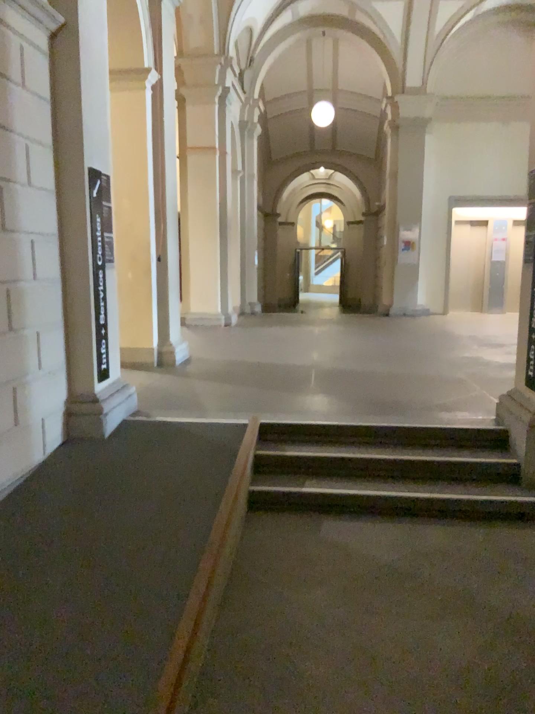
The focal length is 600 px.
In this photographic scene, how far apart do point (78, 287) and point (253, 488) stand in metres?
1.85

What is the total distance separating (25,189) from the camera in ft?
11.4

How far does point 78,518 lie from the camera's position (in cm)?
307

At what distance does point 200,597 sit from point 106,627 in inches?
14.8

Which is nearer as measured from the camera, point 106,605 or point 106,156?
point 106,605

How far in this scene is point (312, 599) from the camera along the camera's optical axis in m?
2.83

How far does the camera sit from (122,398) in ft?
14.4

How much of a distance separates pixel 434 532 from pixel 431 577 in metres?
0.53

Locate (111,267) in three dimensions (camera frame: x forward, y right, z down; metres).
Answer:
(4.47, -1.16, -0.61)

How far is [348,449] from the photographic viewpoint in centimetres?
432

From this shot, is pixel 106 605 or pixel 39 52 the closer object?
pixel 106 605

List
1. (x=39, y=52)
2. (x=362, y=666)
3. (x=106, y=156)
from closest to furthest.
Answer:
(x=362, y=666)
(x=39, y=52)
(x=106, y=156)

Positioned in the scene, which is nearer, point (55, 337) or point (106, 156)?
point (55, 337)

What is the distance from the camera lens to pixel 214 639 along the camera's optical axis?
253 cm

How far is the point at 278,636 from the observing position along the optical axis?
8.39 feet

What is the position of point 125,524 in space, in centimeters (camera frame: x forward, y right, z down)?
(302, -71, 89)

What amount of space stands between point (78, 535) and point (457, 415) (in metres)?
2.93

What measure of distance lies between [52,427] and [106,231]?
1.45 metres

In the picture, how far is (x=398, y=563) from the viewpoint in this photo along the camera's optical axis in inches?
125

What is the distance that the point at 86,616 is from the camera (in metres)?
2.33

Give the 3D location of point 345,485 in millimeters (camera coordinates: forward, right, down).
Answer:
(3998, 531, 912)

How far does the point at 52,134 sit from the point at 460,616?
3.69 m

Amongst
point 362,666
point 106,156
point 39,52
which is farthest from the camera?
point 106,156
